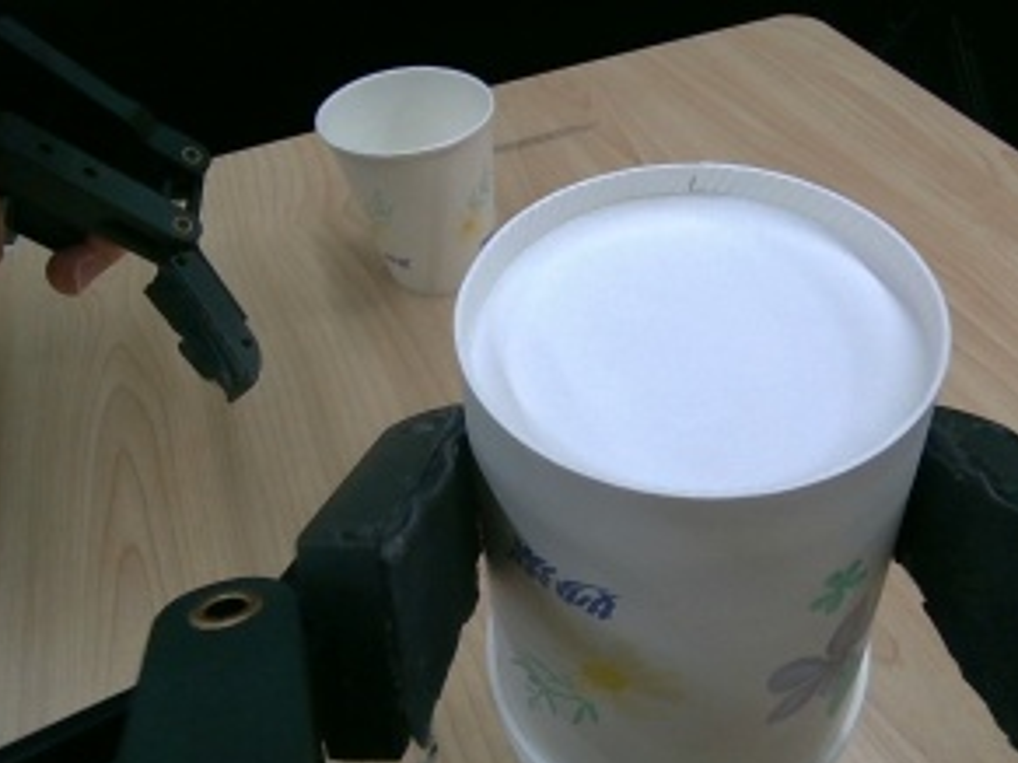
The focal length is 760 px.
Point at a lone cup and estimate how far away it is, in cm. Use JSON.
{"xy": [407, 166], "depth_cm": 29.6}
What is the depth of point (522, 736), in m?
0.117
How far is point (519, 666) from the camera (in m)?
0.100
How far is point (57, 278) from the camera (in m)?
0.212
